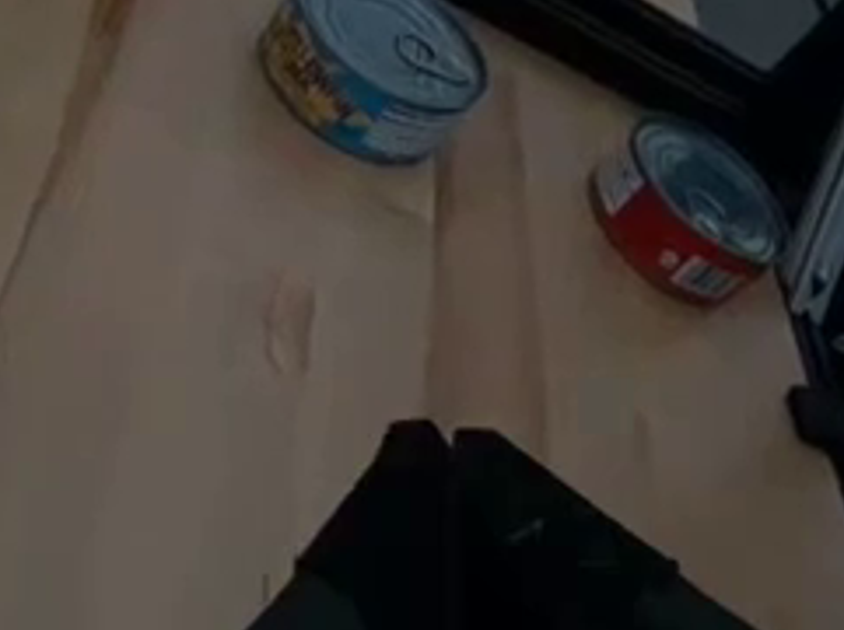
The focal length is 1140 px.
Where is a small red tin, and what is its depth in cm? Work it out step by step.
Position in the image: (688, 211)
Edges: (622, 147), (753, 278)
Size in pixels = sqrt((753 - 622)^2 + (278 - 147)^2) = 185 px
Physical size ≈ 7.8 cm
Depth = focal length * physical size / size in pixels = 1140 * 7.8 / 185 = 48.1 cm
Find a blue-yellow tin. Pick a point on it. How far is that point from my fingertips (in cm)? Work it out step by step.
Where the fingertips would meet: pixel (466, 489), depth ≈ 11.0 cm
Blue-yellow tin: pixel (372, 54), depth ≈ 42.0 cm
Forward = object depth - fingertip depth = 42.0 - 11.0 = 31.0 cm
Right of the fingertips ≈ -0.6 cm
Down from the fingertips ≈ -10.7 cm
Straight-line distance = sqrt(forward^2 + right^2 + down^2) = sqrt(31.0^2 + (-0.6)^2 + (-10.7)^2) = 32.8 cm
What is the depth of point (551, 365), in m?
0.412
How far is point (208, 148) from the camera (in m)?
0.388
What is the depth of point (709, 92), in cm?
59.3
